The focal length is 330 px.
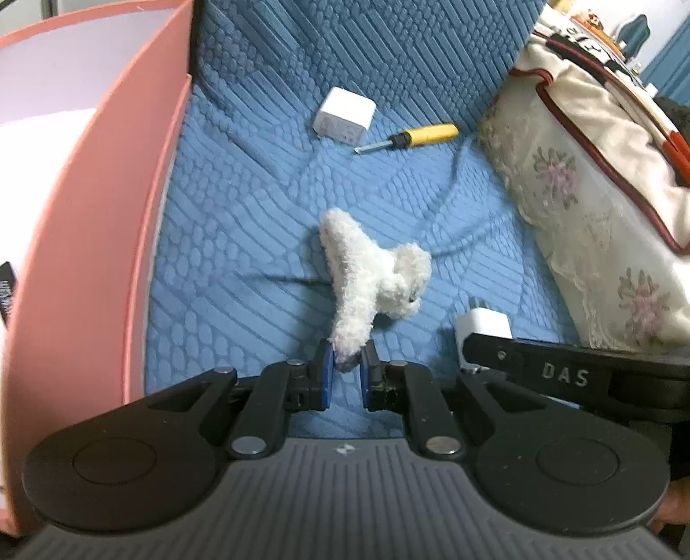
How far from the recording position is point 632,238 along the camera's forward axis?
0.23 metres

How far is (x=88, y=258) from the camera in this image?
10.8cm

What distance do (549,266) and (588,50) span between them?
1.139ft

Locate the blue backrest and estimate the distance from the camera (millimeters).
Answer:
(370, 39), 280 millimeters

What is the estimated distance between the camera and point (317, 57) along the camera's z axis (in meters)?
0.29

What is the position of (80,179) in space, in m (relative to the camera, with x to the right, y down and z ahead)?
(-0.102, -0.038, 0.096)

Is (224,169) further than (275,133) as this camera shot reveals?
No

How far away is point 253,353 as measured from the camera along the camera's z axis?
201 mm

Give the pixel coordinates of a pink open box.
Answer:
[106,215]

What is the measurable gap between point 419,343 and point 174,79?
0.922ft

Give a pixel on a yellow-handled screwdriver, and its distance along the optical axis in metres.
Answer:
[414, 138], 0.334 metres

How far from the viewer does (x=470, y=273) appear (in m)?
0.28

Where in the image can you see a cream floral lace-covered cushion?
(590, 193)

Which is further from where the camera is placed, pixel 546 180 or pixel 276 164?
pixel 546 180

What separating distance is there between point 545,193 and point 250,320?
0.33 metres

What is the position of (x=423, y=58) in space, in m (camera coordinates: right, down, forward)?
(0.085, -0.243, 0.306)

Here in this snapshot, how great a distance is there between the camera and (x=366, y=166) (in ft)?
1.00

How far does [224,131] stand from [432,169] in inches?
8.41

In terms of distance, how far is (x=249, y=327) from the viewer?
207 mm

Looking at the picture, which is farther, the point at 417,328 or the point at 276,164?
the point at 276,164

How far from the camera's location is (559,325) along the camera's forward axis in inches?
11.22
